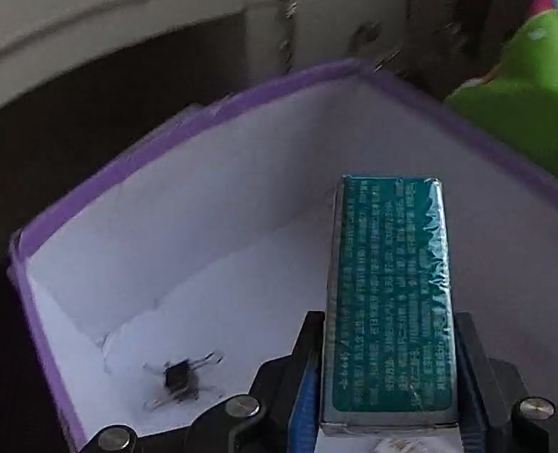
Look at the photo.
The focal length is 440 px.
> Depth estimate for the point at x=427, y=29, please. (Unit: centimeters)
54.4
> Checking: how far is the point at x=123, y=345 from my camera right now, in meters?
0.291
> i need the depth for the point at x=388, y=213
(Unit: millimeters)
124
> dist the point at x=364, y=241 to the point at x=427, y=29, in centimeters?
53.8
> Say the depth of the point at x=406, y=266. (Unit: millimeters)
113
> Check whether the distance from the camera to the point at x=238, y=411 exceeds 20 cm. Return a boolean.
false
